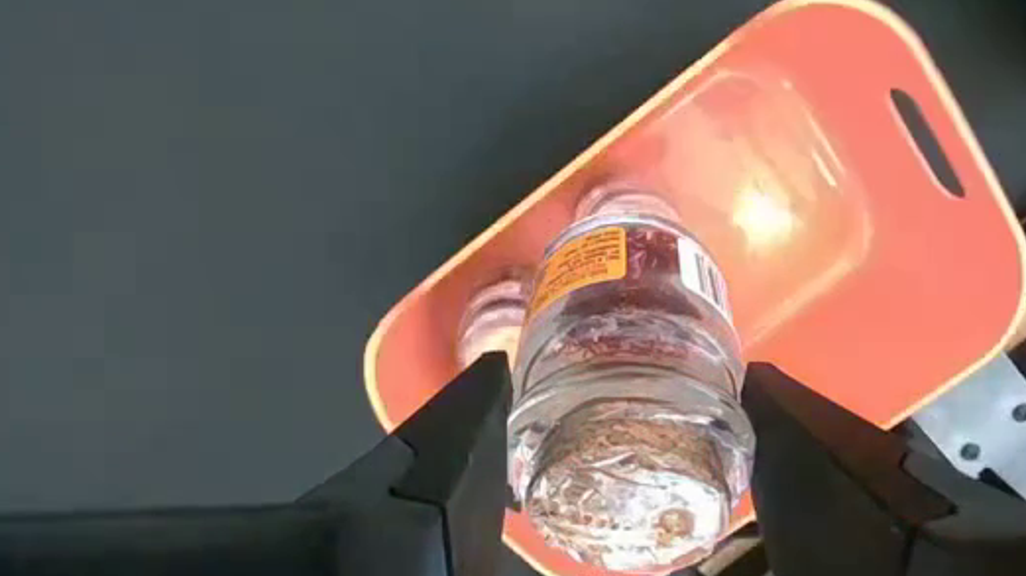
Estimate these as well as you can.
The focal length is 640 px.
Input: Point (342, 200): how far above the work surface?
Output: 0.000 m
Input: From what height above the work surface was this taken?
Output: 0.263 m
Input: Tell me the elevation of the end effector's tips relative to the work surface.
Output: 0.167 m
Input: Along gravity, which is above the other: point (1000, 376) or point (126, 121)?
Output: Point (1000, 376)
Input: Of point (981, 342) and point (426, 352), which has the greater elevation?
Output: Point (981, 342)
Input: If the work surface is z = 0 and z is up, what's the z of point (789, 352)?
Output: 0.020 m
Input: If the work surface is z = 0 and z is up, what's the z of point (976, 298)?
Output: 0.070 m
